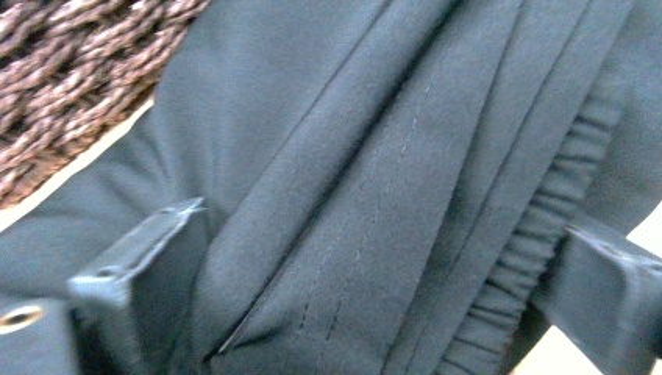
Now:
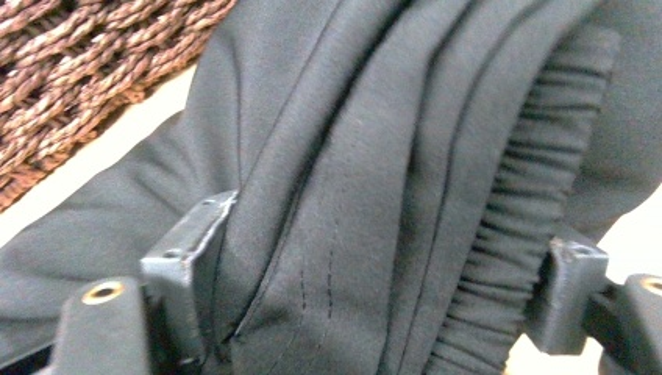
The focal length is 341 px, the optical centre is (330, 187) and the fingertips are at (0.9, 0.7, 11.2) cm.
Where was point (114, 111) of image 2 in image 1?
[145, 90]
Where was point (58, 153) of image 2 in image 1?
[84, 137]
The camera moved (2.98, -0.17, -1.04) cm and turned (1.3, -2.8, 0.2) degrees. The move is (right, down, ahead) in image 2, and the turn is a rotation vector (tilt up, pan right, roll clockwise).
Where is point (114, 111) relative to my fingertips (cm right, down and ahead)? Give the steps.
Same point in image 1: (145, 90)
Lens distortion: small
Without the rotation = (145, 90) rotated by (-1.3, 2.8, -0.2) degrees = (167, 101)
Shift in x = 167 − 114 = 53 px
Pixels from centre = 167 − 330 = -163 px
Depth = (focal length × move right − pixels from centre × move ahead) / shift = (341 × 2.98 − (-163) × (-1.04)) / 53 = (1016.18 − 169.52) / 53 = 846.66 / 53 = 16.0 cm
Right of the camera = (x − centre x) × depth / focal length = (114 − 330) × 16.0 / 341 = -10.1 cm
Down from the camera = (y − centre y) × depth / focal length = (111 − 187) × 16.0 / 341 = -3.6 cm
From the fingertips = (right, down, depth) − fingertips = (-10.1, -3.6, 16.0) − (0.9, 0.7, 11.2) = (-11.0, -4.3, 4.8) cm
Between the fingers? no
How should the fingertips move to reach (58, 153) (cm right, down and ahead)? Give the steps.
Same point in image 1: (84, 137)
Lens distortion: small
Without the rotation = (84, 137) rotated by (-1.3, 2.8, -0.2) degrees = (109, 147)
Shift in x = 109 − 58 = 51 px
Pixels from centre = 109 − 330 = -221 px
Depth = (focal length × move right − pixels from centre × move ahead) / shift = (341 × 2.98 − (-221) × (-1.04)) / 51 = (1016.18 − 229.84) / 51 = 786.34 / 51 = 15.4 cm
Right of the camera = (x − centre x) × depth / focal length = (58 − 330) × 15.4 / 341 = -12.3 cm
Down from the camera = (y − centre y) × depth / focal length = (153 − 187) × 15.4 / 341 = -1.5 cm
From the fingertips = (right, down, depth) − fingertips = (-12.3, -1.5, 15.4) − (0.9, 0.7, 11.2) = (-13.2, -2.2, 4.2) cm
Between the fingers? no
